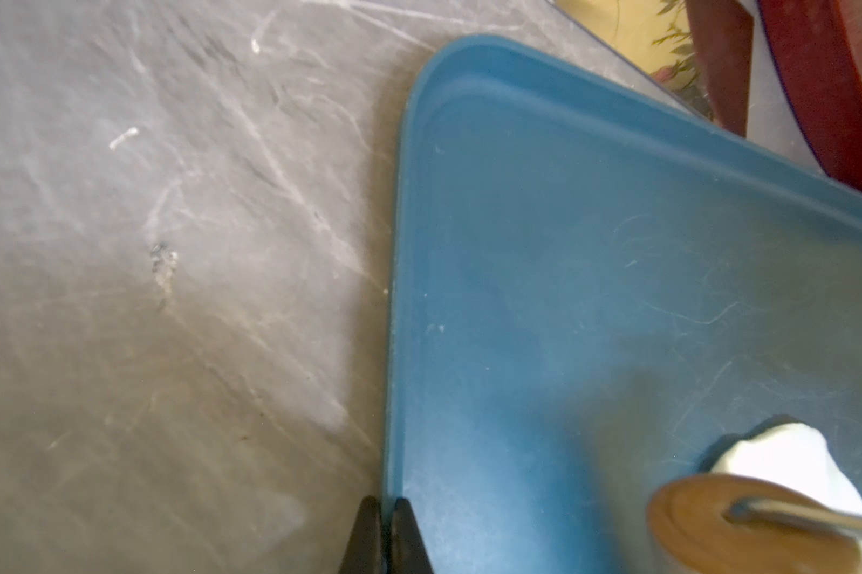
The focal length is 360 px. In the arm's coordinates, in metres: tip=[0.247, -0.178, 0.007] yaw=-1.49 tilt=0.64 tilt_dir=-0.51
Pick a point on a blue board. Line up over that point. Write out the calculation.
Blue board: at (586, 251)
Spot straight below the gripper: (377, 514)
Offset right in the picture ≈ 0.079 m
Offset up in the picture ≈ 0.072 m
Picture right, in the arm's axes = (cos(yaw), sin(yaw)) = (cos(-1.49), sin(-1.49)) = (0.081, -0.997)
Picture up, in the arm's axes = (-sin(yaw), cos(yaw)) = (0.997, 0.081)
Move = offset right · picture right + offset up · picture up = 0.079 · (0.081, -0.997) + 0.072 · (0.997, 0.081) = (0.078, -0.073) m
Goal = tip + move = (0.247, -0.178) + (0.078, -0.073) = (0.325, -0.251) m
Length of the move = √(0.078² + (-0.073)²) = 0.107 m
Lined up before the move (within 0.02 m)? 0.107 ≥ 0.02, so no
